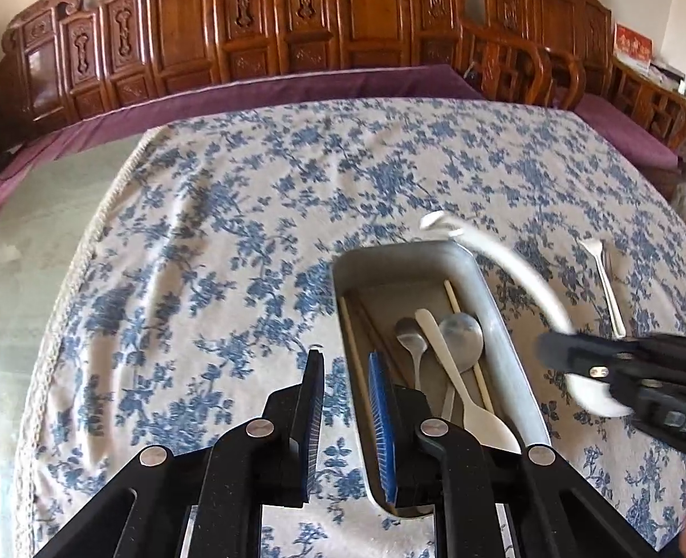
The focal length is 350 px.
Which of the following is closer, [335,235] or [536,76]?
[335,235]

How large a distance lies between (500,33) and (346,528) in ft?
3.94

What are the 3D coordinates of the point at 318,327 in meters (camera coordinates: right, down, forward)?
(-0.021, 0.043, 0.305)

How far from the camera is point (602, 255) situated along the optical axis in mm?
335

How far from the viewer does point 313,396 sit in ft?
0.32

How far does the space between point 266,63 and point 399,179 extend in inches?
37.95

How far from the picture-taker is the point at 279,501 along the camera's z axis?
0.07 metres

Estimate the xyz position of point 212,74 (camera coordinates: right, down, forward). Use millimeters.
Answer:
(-483, -748, 1067)

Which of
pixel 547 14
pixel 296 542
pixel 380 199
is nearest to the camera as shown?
pixel 296 542

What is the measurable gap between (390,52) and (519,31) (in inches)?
22.39

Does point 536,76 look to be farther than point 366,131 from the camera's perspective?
Yes

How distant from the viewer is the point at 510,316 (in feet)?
1.00

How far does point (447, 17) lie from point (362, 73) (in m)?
0.43

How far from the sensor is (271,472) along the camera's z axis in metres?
0.07

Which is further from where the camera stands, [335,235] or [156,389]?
[335,235]

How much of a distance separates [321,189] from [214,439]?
315 millimetres

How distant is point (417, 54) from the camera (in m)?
1.09

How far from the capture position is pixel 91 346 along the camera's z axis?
0.28m

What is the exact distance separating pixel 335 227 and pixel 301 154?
0.566 feet

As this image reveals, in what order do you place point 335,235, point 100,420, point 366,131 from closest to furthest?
point 100,420, point 335,235, point 366,131

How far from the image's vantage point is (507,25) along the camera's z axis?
1012mm

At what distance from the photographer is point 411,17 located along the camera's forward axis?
3.281 feet

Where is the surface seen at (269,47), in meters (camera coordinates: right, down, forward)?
(-0.266, -0.824, 1.036)
